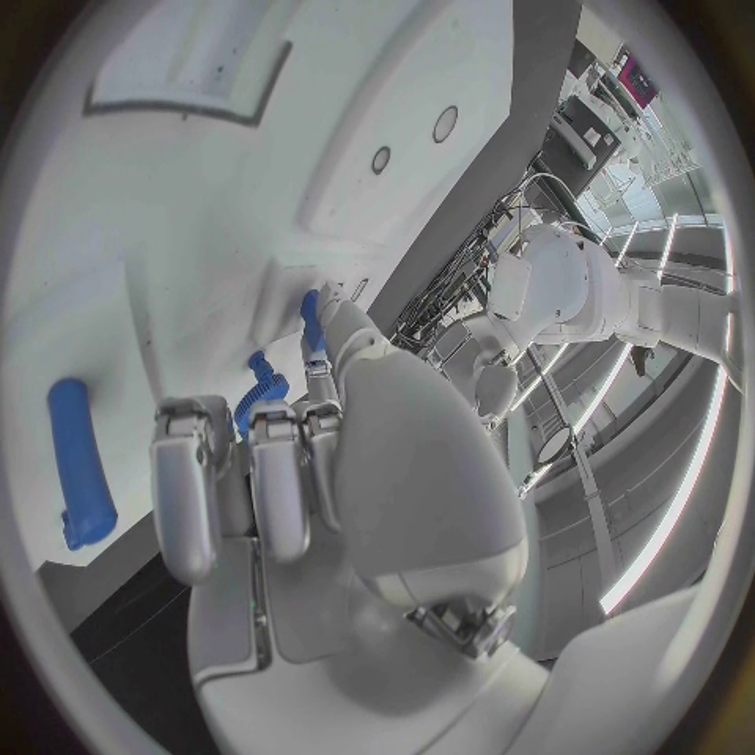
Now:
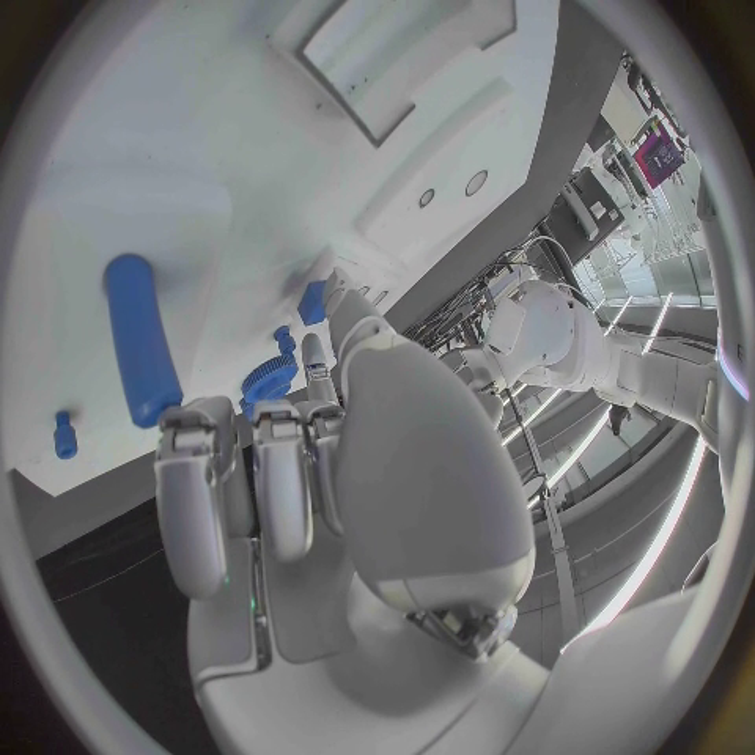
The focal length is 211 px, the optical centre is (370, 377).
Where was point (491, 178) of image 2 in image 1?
[463, 115]
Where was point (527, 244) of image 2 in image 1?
[524, 185]
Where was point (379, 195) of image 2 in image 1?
[317, 178]
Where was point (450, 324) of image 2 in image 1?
[455, 286]
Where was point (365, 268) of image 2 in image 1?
[329, 264]
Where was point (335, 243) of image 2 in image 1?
[280, 251]
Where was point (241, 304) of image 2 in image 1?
[197, 353]
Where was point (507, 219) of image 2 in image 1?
[496, 162]
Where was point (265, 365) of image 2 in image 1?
[250, 394]
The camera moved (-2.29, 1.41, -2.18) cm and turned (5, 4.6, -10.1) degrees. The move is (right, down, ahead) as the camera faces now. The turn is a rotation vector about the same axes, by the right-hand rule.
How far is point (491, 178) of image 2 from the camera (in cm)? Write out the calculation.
Same point in image 1: (463, 115)
Lens distortion: too large to triangulate
Depth by eye: about 12.8 cm
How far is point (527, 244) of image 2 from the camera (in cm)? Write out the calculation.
Same point in image 1: (524, 185)
Lens distortion: too large to triangulate
Depth by eye: about 45.2 cm
